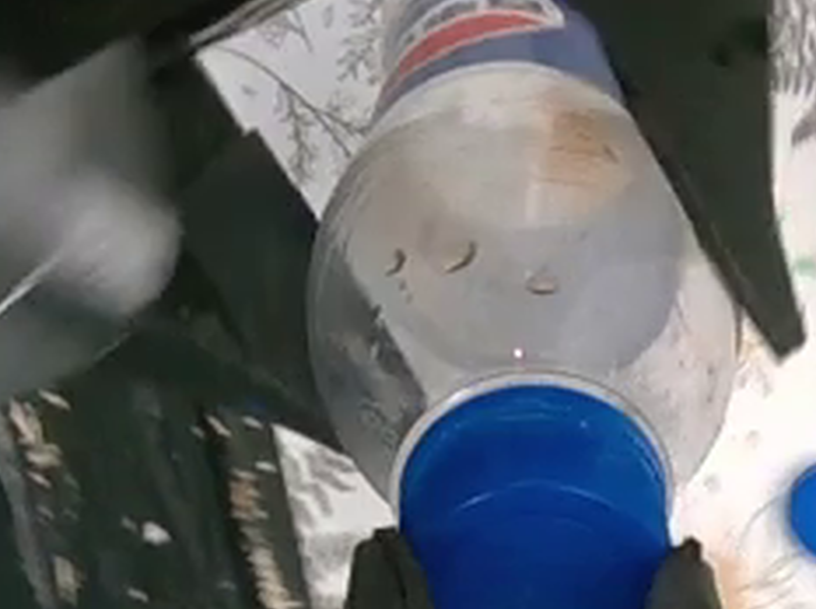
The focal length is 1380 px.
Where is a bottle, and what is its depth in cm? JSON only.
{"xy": [523, 320], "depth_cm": 16.6}
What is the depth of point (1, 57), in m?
0.069
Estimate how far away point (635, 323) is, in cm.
16.8
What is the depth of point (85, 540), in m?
0.439
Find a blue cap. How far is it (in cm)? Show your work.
Position in the image: (534, 495)
Endpoints: (411, 542), (667, 542)
Size in the image = 667 - 411 = 256 px
Real size: about 2.6 cm
Depth = focal length * real size / size in the image = 1380 * 2.6 / 256 = 14.0 cm
